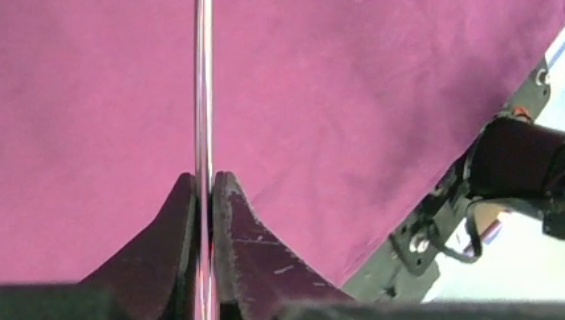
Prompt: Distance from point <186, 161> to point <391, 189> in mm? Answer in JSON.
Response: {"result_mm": 167}

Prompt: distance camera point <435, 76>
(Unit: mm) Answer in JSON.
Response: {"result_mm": 388}

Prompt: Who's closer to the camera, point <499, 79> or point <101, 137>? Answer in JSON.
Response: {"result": "point <101, 137>"}

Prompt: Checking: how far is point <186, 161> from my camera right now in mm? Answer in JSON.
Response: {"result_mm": 266}

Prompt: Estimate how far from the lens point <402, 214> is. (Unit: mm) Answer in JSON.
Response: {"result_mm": 398}

